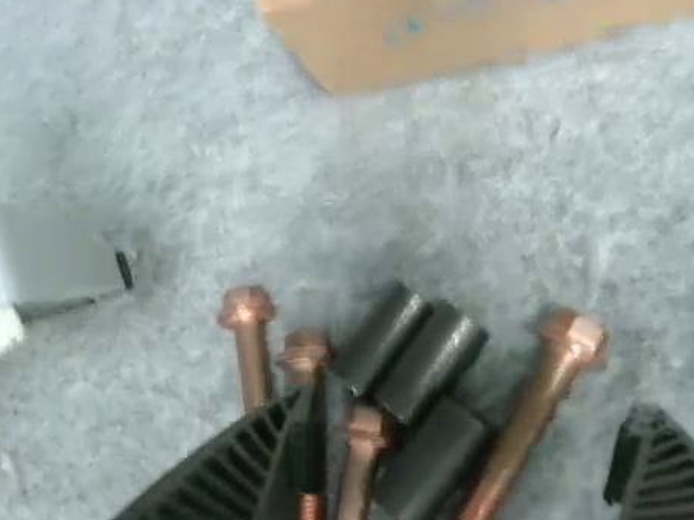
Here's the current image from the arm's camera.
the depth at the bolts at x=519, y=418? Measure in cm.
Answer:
Around 17.3cm.
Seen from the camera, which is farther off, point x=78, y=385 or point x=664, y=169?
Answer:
Point x=78, y=385 is farther.
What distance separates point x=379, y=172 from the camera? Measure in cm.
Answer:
It's roughly 23.6cm from the lens.
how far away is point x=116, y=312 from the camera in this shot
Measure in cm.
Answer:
I'd say 28.1cm.
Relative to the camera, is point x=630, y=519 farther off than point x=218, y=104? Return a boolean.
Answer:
False
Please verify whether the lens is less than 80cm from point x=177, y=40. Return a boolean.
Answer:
True
